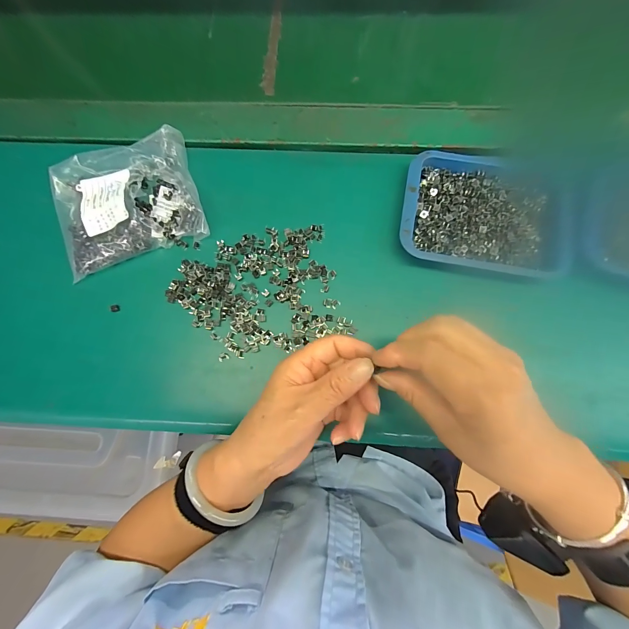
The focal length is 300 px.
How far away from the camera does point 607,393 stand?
280 millimetres

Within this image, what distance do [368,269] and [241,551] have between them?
0.27 metres

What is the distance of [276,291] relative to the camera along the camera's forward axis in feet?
0.99

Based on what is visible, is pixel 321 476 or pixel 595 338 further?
pixel 321 476

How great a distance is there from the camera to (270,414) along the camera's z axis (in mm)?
210

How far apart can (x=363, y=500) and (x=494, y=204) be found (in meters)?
0.34

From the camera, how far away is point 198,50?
0.46 m

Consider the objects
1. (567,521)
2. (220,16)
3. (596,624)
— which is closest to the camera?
(567,521)

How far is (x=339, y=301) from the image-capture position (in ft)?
0.99

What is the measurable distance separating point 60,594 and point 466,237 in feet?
1.47

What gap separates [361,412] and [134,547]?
0.703ft

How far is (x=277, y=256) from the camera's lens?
309 mm

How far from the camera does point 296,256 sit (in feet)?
1.01

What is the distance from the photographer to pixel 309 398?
0.21 m

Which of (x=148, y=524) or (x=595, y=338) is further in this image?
(x=595, y=338)

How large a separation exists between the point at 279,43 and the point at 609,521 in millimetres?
549

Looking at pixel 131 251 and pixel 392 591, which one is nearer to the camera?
pixel 392 591

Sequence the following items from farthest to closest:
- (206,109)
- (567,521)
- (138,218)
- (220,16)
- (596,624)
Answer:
(220,16)
(206,109)
(138,218)
(596,624)
(567,521)

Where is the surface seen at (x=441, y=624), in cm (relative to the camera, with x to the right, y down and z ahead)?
(7.9, 19.2, 18.8)

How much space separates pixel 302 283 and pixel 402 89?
26.6 centimetres

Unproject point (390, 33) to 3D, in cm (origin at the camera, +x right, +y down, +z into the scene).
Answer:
(9.3, -34.6, 37.4)

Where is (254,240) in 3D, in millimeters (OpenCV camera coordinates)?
(-62, -77, 314)

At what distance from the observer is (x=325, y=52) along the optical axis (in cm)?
37.3
